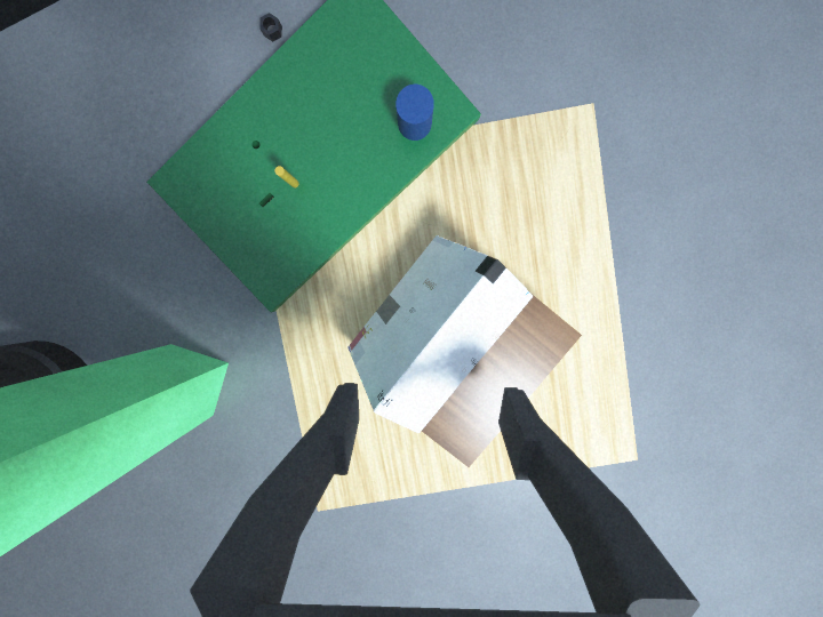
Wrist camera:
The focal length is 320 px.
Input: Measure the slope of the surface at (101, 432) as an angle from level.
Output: Roughly 90°
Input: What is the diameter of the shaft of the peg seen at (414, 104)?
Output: Roughly 2.4 centimeters
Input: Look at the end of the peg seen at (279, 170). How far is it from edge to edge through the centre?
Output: Roughly 0.6 centimeters
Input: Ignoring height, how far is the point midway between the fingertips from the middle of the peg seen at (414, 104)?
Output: Roughly 17.3 centimeters
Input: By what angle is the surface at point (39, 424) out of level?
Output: Roughly 90°
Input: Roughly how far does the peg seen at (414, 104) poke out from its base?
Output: Roughly 2.4 centimeters
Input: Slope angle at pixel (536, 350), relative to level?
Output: Roughly 0°
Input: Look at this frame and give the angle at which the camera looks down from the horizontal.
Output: Roughly 85°
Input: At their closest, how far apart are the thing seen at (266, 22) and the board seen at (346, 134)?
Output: Roughly 1.1 centimeters
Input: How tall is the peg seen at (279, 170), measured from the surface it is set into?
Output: Roughly 2.7 centimeters
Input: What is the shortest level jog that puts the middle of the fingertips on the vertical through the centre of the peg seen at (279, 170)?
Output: Roughly 16.1 centimeters
